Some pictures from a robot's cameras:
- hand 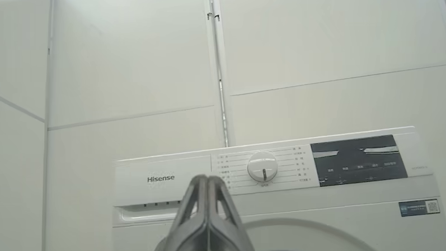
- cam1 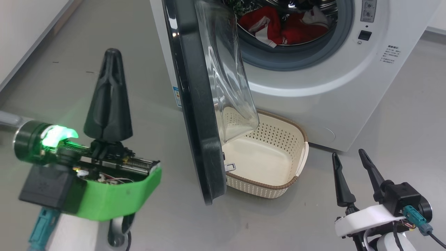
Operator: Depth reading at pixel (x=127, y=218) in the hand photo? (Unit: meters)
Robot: 0.434
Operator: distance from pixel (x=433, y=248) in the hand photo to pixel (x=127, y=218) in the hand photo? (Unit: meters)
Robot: 0.471
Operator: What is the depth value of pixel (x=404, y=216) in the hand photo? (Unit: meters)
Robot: 0.424
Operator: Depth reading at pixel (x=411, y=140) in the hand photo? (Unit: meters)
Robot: 0.437
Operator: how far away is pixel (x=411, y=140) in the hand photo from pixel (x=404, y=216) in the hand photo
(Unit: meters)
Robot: 0.118
